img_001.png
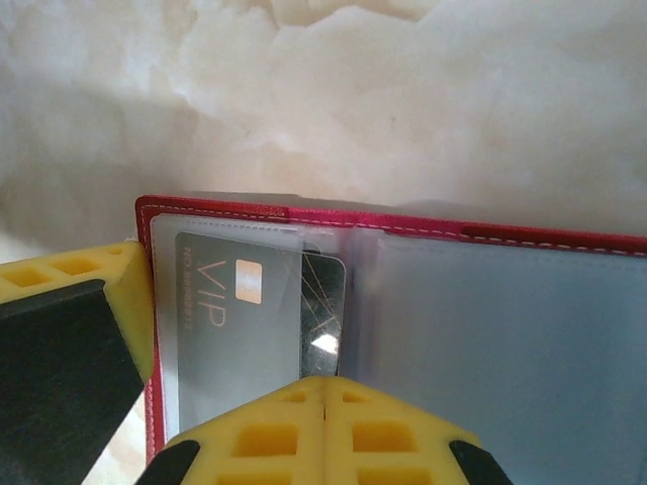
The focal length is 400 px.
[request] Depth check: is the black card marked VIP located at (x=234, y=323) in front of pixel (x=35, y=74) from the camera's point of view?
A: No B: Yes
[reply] B
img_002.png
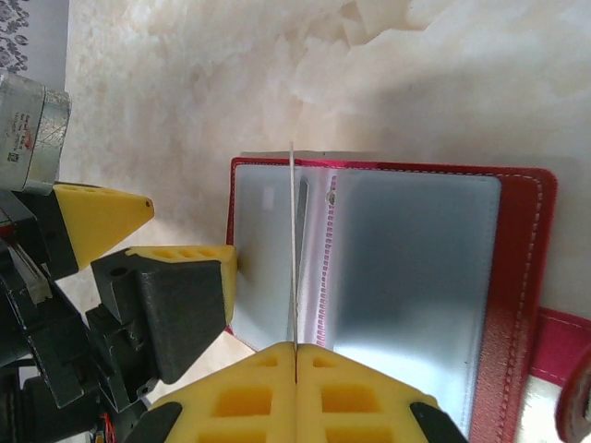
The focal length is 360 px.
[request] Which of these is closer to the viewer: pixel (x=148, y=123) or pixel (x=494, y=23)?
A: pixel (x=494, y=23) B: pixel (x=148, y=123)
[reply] A
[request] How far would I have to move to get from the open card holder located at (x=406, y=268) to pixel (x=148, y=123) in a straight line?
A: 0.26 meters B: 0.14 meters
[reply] A
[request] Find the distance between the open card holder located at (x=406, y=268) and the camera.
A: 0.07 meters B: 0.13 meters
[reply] B
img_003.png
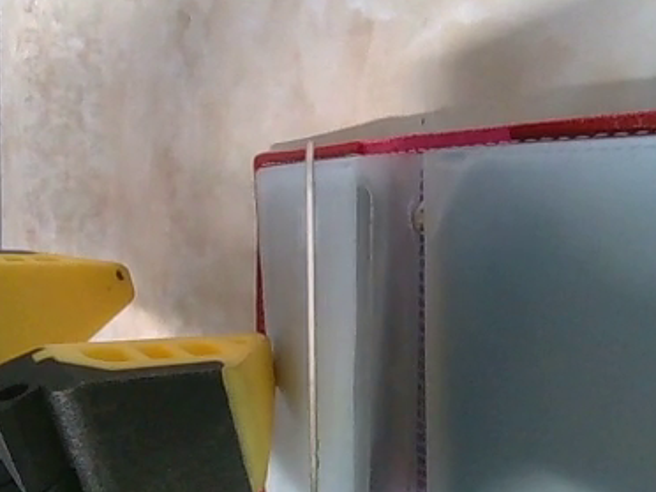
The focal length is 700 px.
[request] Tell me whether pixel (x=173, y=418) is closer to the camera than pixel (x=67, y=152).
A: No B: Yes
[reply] B
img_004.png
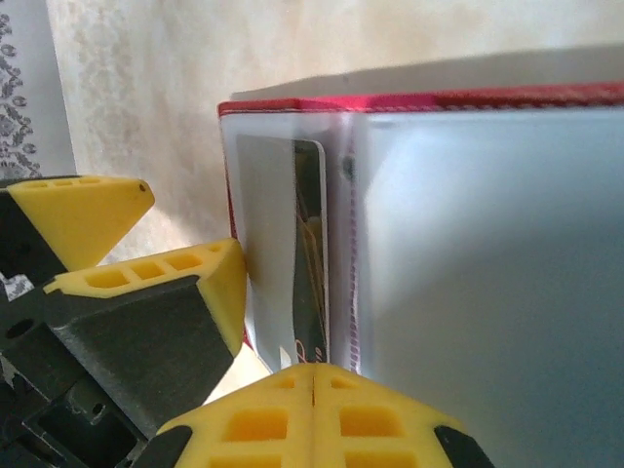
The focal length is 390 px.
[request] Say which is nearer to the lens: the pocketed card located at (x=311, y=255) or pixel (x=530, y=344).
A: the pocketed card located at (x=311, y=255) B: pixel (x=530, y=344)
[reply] B
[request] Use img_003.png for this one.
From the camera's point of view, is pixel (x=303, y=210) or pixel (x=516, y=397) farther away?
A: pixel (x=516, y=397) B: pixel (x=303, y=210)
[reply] B
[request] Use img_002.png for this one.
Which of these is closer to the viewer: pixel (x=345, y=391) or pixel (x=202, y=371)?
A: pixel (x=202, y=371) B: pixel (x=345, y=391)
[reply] B
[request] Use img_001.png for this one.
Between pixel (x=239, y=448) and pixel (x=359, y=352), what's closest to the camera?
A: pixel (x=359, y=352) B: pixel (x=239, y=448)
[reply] B
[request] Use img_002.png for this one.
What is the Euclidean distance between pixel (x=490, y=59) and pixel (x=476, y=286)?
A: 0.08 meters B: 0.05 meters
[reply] A
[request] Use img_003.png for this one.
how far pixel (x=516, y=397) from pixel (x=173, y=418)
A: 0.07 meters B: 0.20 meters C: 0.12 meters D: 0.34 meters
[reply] A
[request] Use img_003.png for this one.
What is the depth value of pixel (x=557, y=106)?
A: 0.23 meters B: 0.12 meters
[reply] B
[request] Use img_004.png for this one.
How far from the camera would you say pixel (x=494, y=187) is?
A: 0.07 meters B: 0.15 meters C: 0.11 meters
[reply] A
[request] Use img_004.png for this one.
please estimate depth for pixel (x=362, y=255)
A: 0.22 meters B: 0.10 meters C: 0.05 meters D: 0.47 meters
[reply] B
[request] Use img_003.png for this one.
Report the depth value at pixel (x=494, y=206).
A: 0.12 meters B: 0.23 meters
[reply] A
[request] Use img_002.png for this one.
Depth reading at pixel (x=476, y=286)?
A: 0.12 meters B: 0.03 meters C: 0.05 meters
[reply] A
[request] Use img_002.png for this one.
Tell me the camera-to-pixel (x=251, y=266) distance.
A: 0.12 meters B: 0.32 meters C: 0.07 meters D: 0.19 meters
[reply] D
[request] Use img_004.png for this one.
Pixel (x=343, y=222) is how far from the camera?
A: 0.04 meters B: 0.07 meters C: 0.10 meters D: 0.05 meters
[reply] C
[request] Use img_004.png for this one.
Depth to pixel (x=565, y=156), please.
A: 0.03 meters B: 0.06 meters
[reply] B
